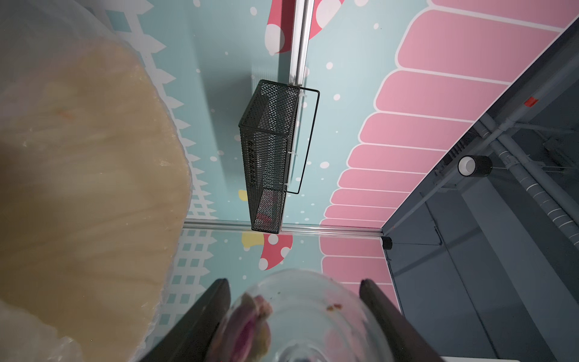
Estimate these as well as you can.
Q1. Which way must you shift to be aligned with the moldy dried flower tea near x=251, y=326: left or right?
A1. Left

Q2. How far off is the moldy dried flower tea near x=251, y=326 from whoever took this picture?
A2. 75 millimetres

